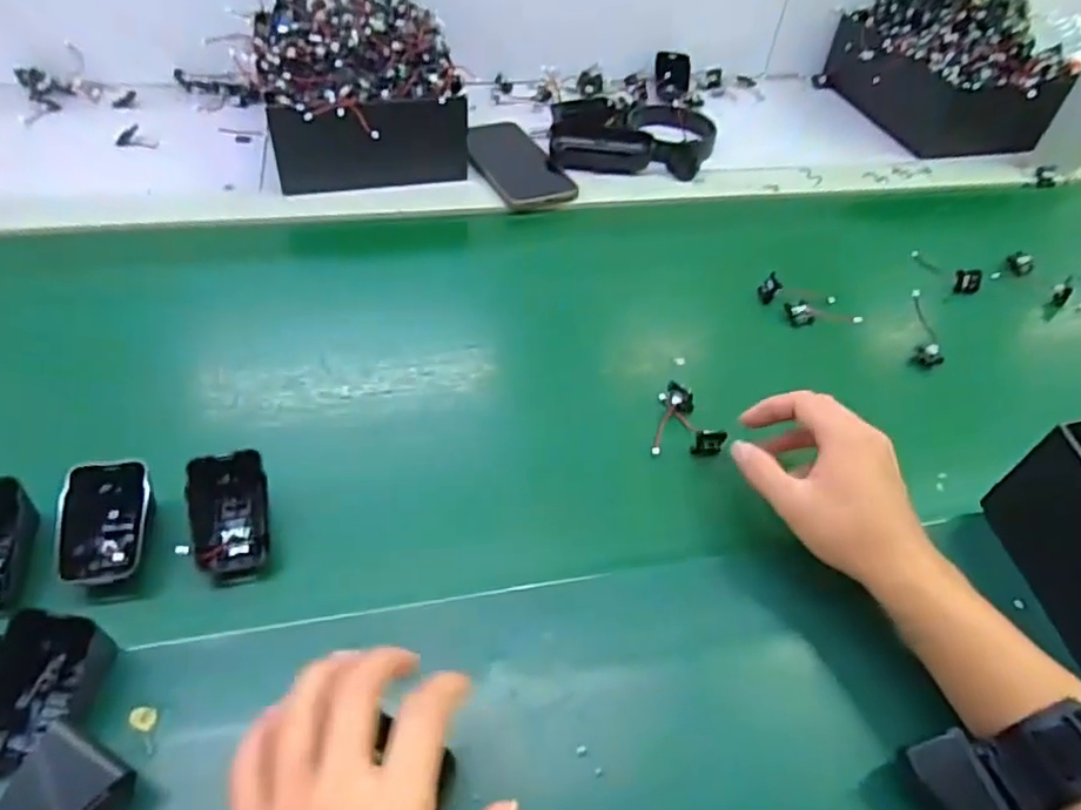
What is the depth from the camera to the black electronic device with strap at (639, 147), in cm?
78.5
